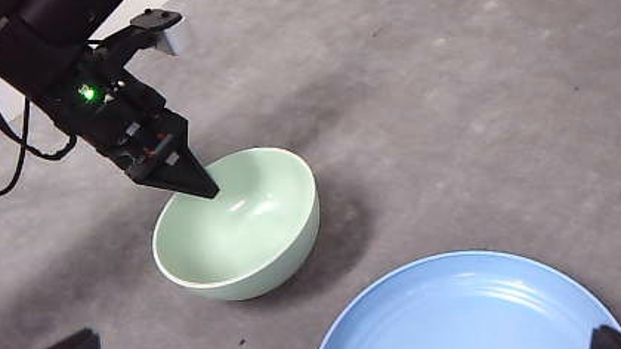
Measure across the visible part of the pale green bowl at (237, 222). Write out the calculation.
Actual size ~ 13.5 cm
Opposite edges: (176, 283), (309, 168)
Apparent size = sqrt((309 - 176)**2 + (283 - 168)**2) = 176 px
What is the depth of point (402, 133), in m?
0.597
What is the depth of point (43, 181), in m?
0.695
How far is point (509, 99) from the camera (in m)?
0.589
